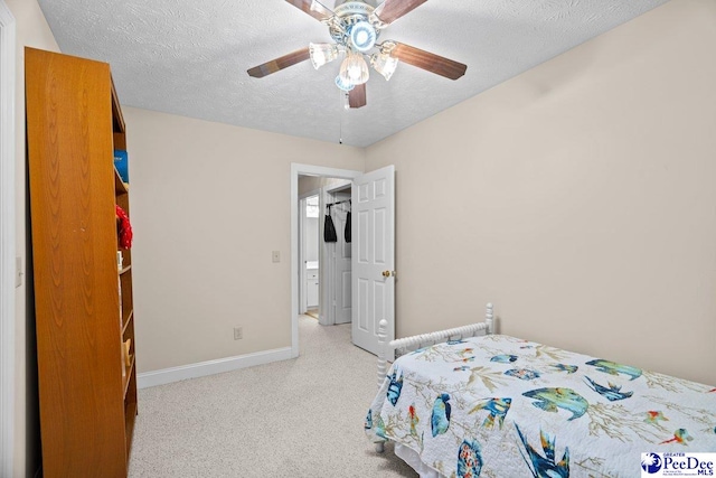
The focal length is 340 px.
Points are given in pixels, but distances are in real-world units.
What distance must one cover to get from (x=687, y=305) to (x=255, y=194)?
3.16 m

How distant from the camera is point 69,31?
179 centimetres

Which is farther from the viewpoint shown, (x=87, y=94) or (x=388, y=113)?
(x=388, y=113)

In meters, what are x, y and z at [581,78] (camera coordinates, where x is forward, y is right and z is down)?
(2.00, 1.32, -0.95)

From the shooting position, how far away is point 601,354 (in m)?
1.93

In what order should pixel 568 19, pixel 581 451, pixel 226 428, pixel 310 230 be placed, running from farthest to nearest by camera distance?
pixel 310 230
pixel 226 428
pixel 568 19
pixel 581 451

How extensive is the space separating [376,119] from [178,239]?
2052mm

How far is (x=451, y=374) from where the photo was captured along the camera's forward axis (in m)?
1.66

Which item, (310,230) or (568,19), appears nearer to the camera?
(568,19)

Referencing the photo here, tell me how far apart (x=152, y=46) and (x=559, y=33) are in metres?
2.29

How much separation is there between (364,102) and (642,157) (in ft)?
4.92

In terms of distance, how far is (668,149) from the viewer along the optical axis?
5.47 feet

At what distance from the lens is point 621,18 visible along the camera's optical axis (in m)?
1.76

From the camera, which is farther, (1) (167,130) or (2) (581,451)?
(1) (167,130)

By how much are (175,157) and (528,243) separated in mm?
2905

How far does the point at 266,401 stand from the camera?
2.55 metres

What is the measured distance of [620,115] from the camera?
72.3 inches

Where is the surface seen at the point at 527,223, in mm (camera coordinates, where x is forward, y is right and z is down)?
(2293, 1153, -107)

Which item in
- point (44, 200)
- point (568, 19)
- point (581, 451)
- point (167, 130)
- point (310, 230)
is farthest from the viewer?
point (310, 230)

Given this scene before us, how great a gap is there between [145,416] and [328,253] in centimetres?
294

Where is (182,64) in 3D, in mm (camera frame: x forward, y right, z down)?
(2119, -1101, -1097)

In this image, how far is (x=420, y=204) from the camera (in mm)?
3189

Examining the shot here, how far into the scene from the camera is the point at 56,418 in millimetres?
1448
